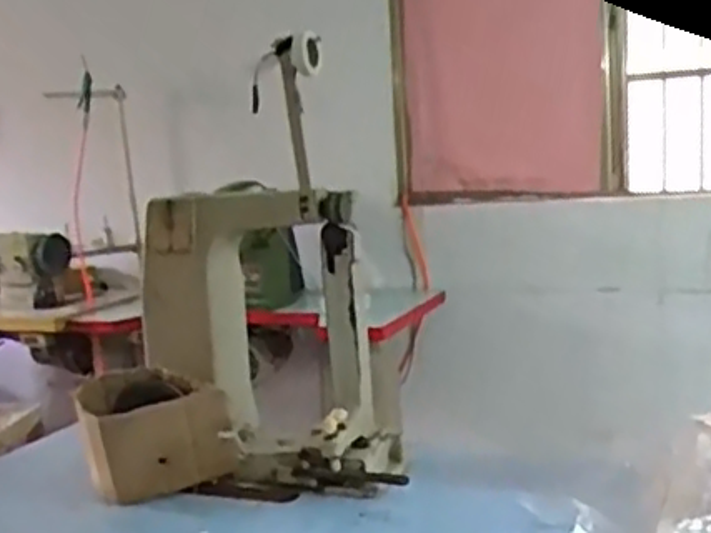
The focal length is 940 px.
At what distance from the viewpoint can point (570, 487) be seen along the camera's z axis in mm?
1229

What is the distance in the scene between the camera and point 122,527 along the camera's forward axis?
4.184 feet

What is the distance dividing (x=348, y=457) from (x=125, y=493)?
30.8cm

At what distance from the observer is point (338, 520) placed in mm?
1227

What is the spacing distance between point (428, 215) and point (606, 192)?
54.6cm

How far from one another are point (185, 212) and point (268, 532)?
459 millimetres

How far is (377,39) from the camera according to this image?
9.494ft

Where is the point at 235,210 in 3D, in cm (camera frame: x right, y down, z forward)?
(-17.2, -8.0, 134.2)

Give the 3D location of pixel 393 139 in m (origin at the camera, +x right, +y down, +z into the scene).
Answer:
(0.119, -0.398, 2.940)

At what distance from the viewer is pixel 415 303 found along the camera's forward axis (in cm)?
295.3

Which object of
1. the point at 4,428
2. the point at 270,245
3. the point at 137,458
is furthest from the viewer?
the point at 270,245

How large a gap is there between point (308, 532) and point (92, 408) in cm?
33.8

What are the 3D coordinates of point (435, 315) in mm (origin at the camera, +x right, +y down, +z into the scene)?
(248, 153, 2928)

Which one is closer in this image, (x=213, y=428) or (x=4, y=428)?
(x=213, y=428)

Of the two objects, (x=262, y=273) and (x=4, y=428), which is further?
(x=262, y=273)

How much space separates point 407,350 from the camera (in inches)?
115.07

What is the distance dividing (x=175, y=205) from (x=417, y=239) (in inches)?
64.12

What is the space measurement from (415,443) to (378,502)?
1664mm

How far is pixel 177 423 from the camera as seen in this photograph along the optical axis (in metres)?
1.253

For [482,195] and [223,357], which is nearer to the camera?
[223,357]

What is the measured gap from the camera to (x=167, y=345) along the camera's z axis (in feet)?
4.544

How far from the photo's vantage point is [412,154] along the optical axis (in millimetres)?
2939

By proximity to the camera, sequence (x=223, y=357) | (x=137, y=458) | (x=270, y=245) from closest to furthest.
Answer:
(x=137, y=458) → (x=223, y=357) → (x=270, y=245)
